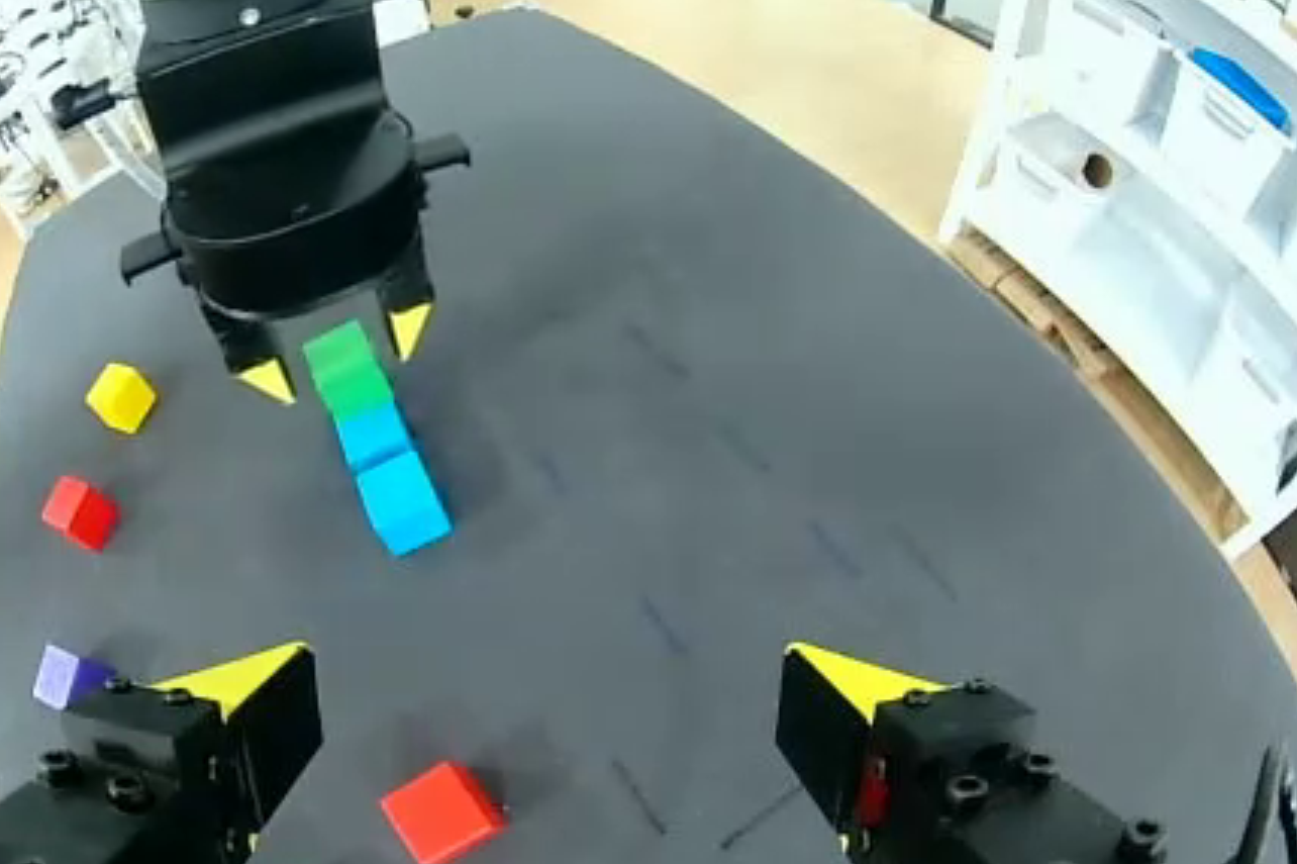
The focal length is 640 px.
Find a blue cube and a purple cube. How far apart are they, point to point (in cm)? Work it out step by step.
Blue cube: at (401, 498), depth ≈ 26.5 cm
Purple cube: at (71, 677), depth ≈ 21.8 cm
Difference in the image plane ≈ 18.6 cm
Depth difference = 26.5 − 21.8 = 4.7 cm
Distance = √(difference in the image plane² + depth difference²) = √(18.6² + 4.7²) = 19.2 cm
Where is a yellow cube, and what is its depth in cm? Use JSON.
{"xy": [122, 392], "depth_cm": 32.5}
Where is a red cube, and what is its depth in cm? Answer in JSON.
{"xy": [440, 813], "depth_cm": 19.0}
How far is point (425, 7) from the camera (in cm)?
236.4
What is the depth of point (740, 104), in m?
1.911
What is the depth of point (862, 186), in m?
1.615
